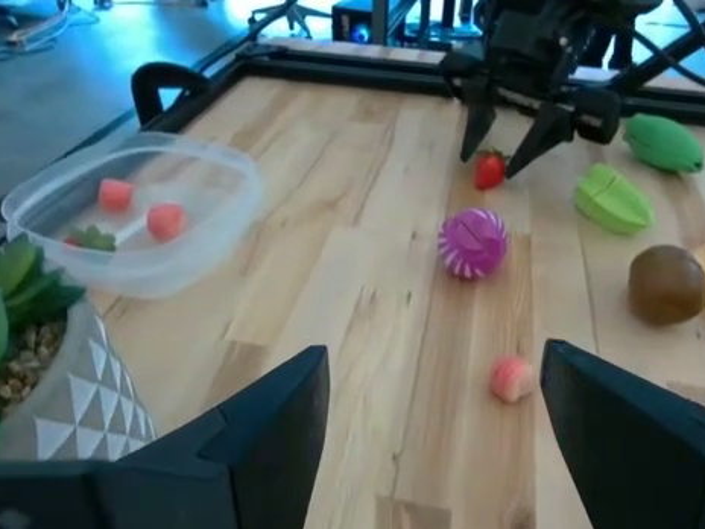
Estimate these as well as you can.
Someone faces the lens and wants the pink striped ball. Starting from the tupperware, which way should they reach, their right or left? Left
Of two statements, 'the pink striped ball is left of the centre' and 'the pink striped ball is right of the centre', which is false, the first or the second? The first
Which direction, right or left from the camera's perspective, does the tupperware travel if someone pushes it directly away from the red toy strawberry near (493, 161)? Left
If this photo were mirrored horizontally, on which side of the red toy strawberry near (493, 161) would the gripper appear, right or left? Right
